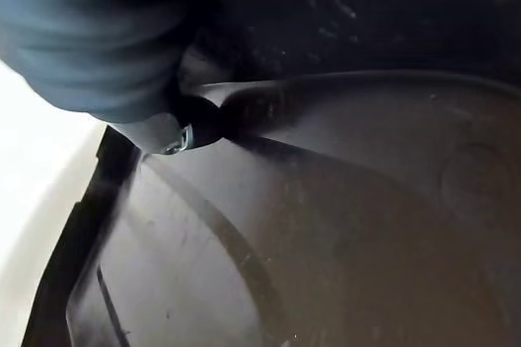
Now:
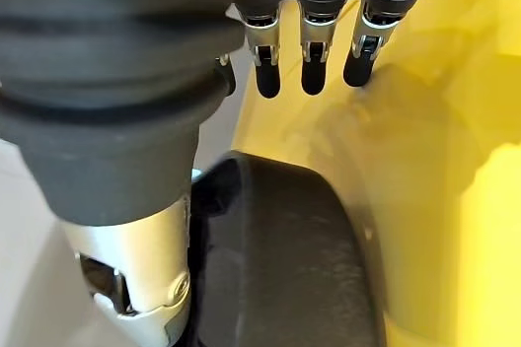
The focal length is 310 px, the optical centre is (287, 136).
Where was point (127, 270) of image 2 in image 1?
moved
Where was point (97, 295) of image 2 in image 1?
moved
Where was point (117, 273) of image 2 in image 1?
moved
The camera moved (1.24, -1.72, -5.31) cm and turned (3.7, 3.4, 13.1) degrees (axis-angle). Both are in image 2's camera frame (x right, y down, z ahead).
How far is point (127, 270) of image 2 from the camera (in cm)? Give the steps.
In image 1: it moved, so can't triangulate
Depth by eye: about 7.5 cm
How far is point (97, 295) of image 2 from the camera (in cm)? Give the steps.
In image 1: it moved, so can't triangulate
Depth by eye: about 7.7 cm
